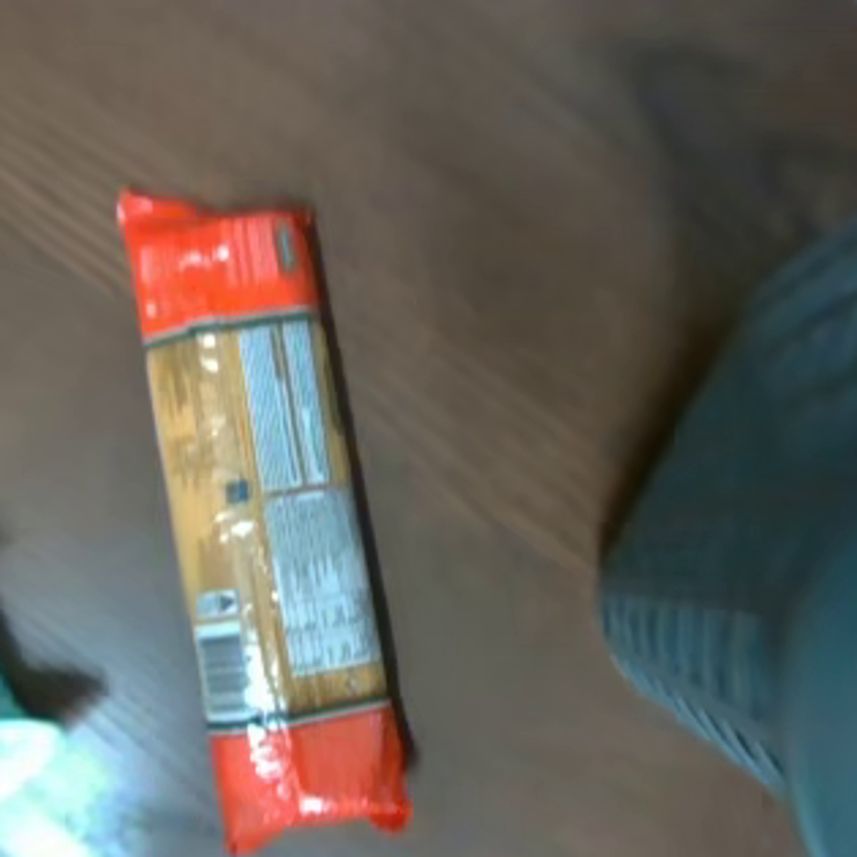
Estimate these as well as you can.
Is the orange pasta pack less than 0.046 m wide from edge to edge? Format: JSON
=> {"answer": false}
Which direction must the orange pasta pack be moved, horizontally, to be centred in the photograph? Format: JSON
=> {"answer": "right"}
